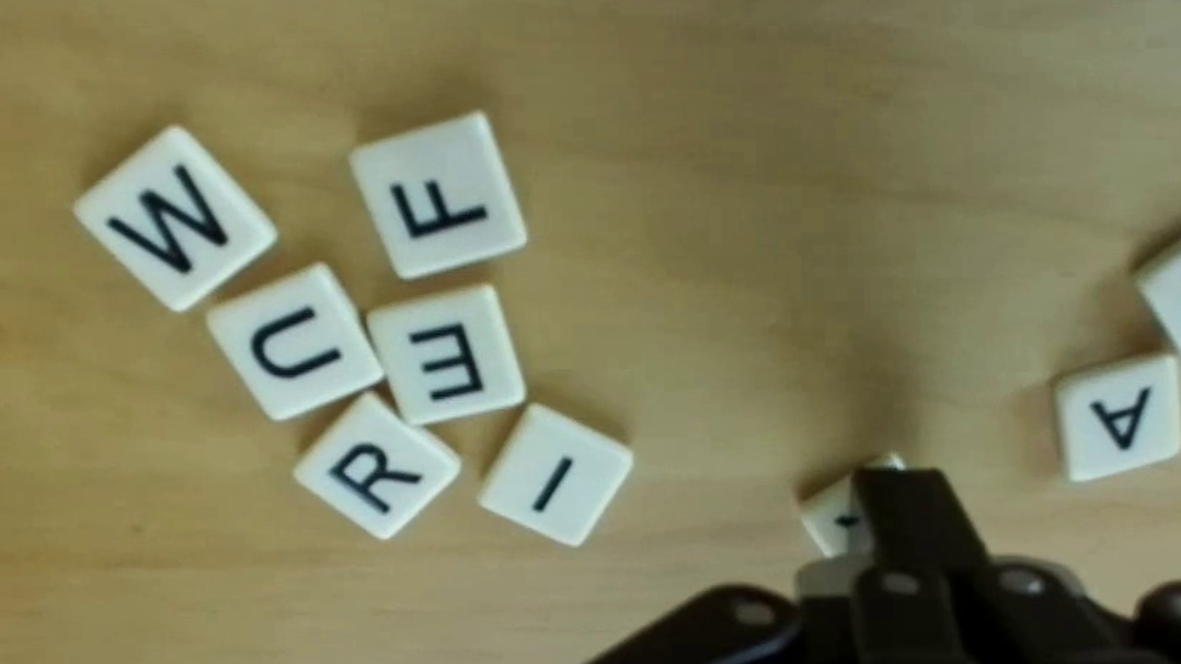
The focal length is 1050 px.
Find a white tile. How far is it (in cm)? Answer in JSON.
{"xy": [166, 212], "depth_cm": 13.9}
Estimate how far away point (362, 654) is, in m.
0.180
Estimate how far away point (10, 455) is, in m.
0.158
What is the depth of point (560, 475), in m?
0.162
